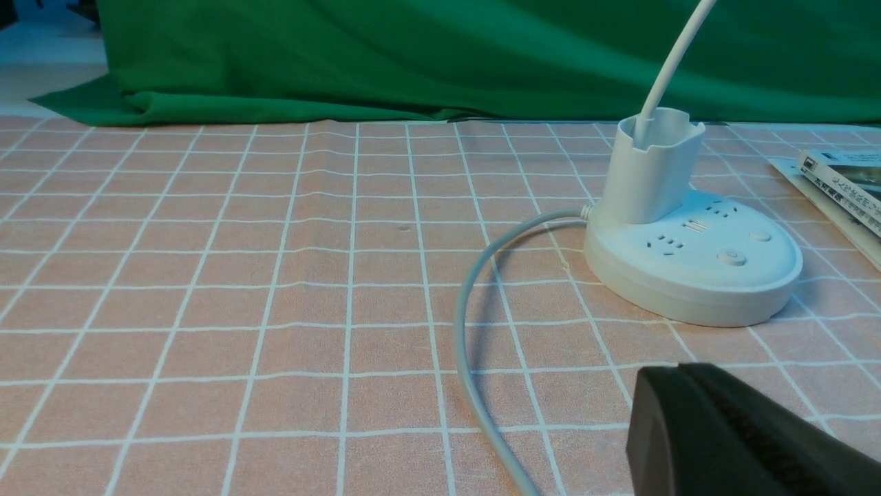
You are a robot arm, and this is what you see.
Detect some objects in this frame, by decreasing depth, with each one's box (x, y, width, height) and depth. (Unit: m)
green cloth: [34, 0, 847, 125], 0.557 m
magazine: [798, 149, 83, 87], 0.455 m
magazine: [771, 159, 110, 112], 0.439 m
magazine: [799, 163, 82, 74], 0.437 m
white round power strip: [584, 190, 219, 137], 0.366 m

